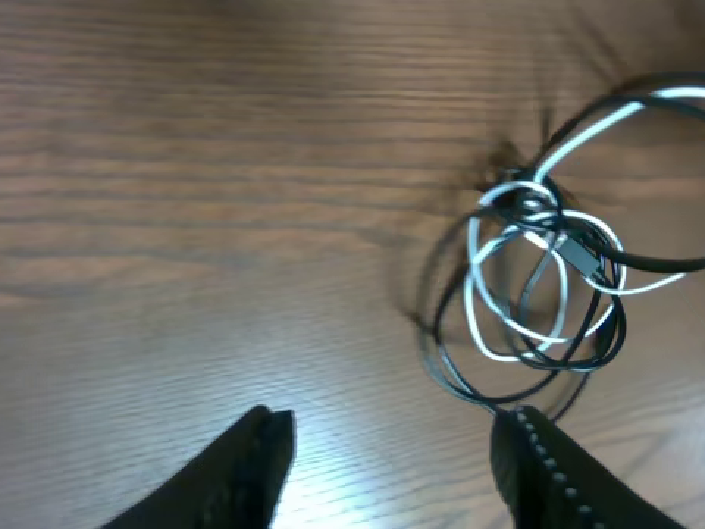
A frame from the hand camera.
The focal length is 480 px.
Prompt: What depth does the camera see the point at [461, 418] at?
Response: ~30.5 cm

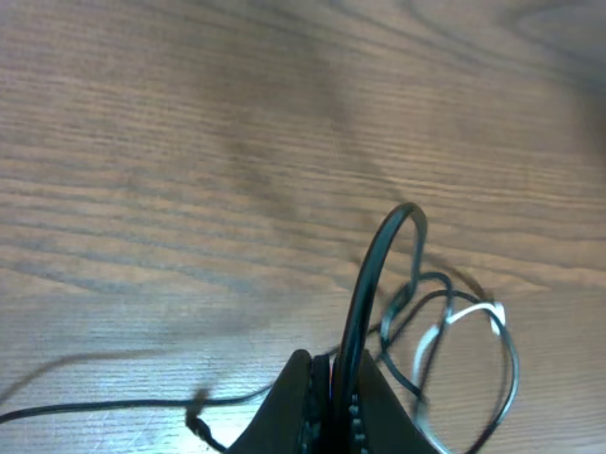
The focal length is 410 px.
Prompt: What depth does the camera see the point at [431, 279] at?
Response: ~33.3 cm

